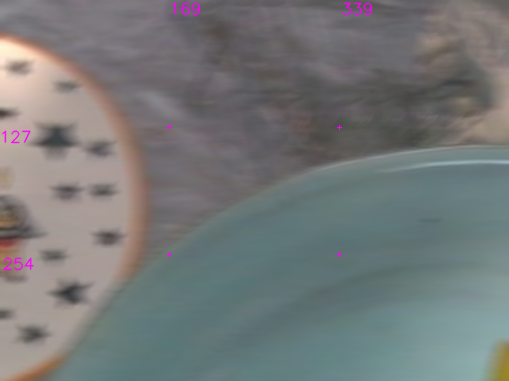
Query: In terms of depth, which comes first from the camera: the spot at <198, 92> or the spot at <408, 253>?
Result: spot at <408, 253>
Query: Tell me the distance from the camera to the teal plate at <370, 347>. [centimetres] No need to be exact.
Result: 16
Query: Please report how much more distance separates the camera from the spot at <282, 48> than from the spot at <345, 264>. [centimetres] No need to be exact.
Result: 36
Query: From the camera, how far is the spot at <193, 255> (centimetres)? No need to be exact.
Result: 14
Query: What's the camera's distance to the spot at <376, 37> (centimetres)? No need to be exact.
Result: 56
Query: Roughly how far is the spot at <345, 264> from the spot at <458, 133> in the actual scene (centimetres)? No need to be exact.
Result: 36
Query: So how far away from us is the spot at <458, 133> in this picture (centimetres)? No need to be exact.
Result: 48
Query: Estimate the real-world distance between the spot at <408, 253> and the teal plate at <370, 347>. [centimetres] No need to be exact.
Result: 3
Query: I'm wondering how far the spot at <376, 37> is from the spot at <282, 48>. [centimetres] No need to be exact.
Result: 10
